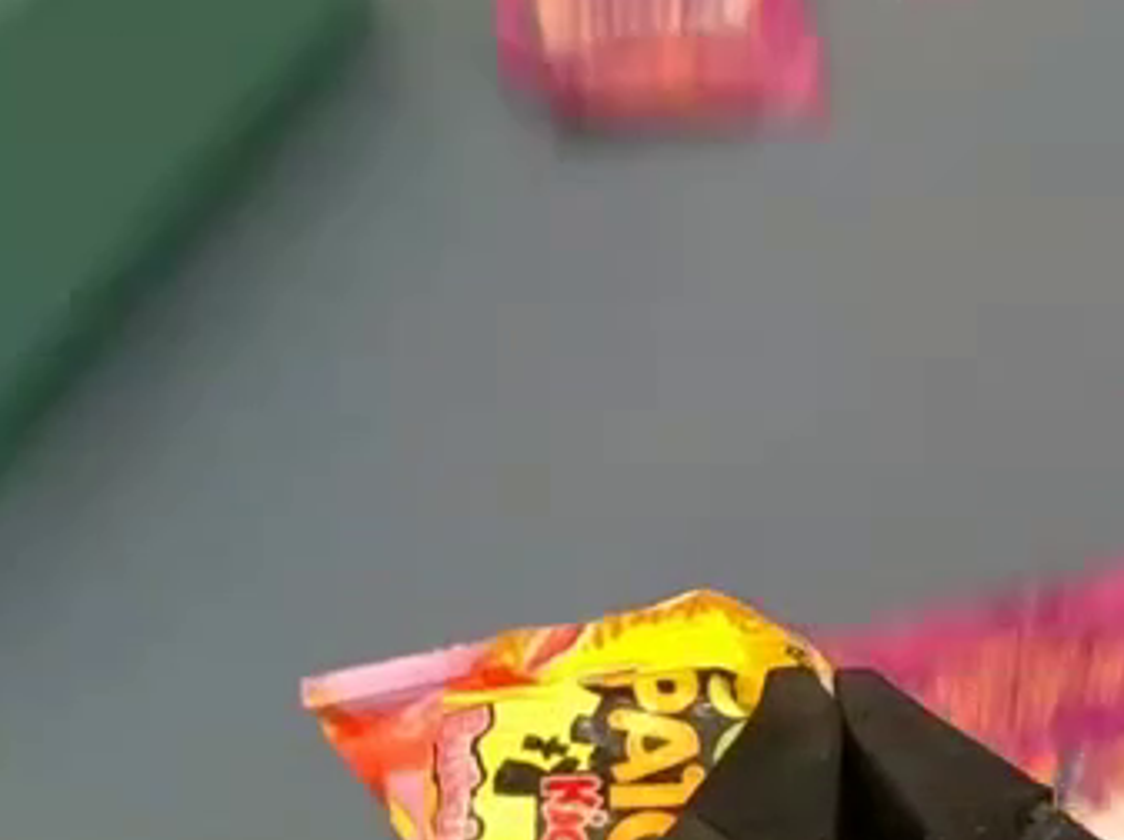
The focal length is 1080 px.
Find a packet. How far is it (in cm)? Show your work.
Location: (655, 31)
Endpoints: (497, 42), (810, 23)
Size in pixels = √((810 - 497)² + (42 - 23)²) = 314 px
Physical size ≈ 8.2 cm
Depth = focal length · physical size / size in pixels = 1080 · 8.2 / 314 = 28.2 cm
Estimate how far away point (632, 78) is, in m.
0.272
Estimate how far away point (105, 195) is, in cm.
23.6
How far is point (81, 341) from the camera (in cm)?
23.9
